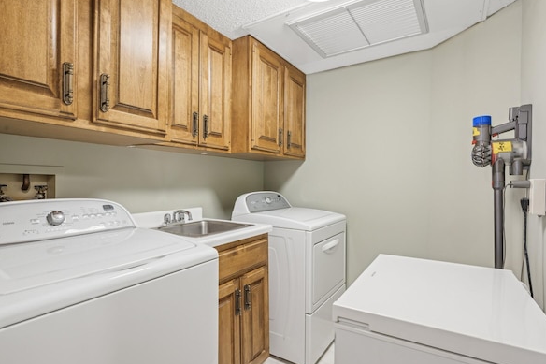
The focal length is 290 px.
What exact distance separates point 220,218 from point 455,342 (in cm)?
199

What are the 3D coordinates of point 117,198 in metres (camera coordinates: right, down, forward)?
(-0.95, 0.10, 1.71)

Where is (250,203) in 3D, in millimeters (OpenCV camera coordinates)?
(-189, 176, 2315)

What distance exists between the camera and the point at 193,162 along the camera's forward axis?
7.30 ft

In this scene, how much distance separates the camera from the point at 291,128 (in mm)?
2553

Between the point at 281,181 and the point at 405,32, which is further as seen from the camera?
the point at 281,181

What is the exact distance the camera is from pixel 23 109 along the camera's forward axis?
0.98m

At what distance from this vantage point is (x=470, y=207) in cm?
199

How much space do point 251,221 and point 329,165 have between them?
970 millimetres

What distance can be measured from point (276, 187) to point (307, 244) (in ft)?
3.67

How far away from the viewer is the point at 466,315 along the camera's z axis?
0.82 metres

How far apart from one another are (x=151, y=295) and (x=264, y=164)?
7.26 ft

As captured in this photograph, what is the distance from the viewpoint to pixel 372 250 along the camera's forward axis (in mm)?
2474

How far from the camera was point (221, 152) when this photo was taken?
203cm

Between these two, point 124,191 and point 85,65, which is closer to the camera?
point 85,65

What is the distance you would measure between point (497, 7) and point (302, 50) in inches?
48.9

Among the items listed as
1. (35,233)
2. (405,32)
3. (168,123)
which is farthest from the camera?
(405,32)

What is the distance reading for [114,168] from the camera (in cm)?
171

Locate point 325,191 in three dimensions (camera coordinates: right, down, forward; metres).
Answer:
(0.49, 0.09, 2.69)

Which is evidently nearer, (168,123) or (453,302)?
(453,302)

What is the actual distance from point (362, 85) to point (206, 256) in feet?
6.80

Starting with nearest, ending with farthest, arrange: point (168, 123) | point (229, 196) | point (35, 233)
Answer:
point (35, 233), point (168, 123), point (229, 196)

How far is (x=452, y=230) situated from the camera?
2.10m
